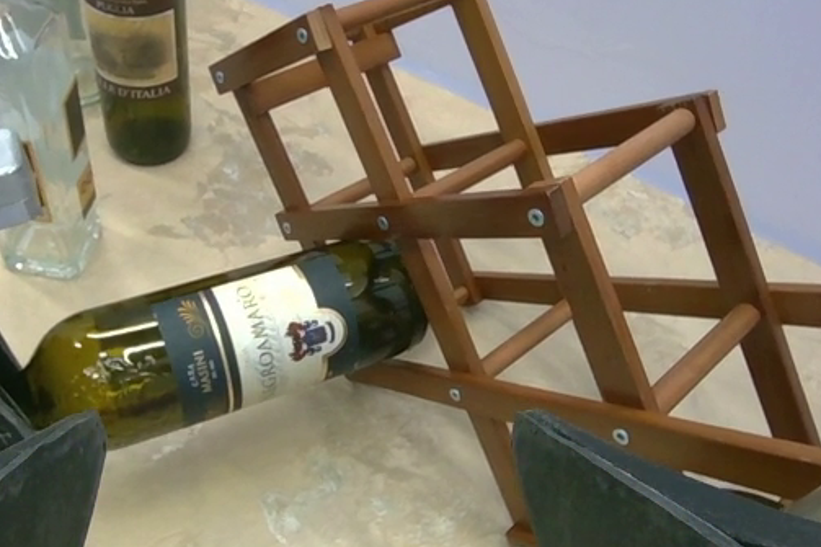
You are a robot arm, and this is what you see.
**Question:** Suppose a robot must pull the wine bottle located at (183, 353), not push it, so it ends up further off-centre in the image. Which side of the wine bottle located at (183, 353) should the gripper hold, right or left?
**Answer:** left

**Question:** Relative to the wine bottle located at (183, 353), is the camera's pointing error a leftward one?
**Answer:** no

